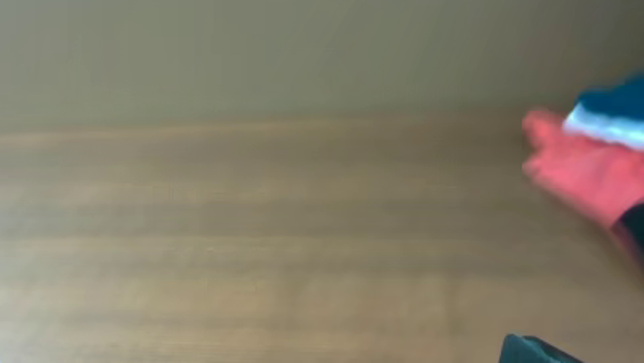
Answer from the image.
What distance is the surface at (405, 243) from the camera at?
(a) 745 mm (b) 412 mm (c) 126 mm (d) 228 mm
(b) 412 mm

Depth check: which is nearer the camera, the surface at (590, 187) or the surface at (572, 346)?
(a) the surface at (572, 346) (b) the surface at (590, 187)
(a) the surface at (572, 346)

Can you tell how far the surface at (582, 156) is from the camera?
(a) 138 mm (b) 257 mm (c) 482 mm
(c) 482 mm

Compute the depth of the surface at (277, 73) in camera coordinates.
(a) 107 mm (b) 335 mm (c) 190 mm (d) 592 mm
(d) 592 mm

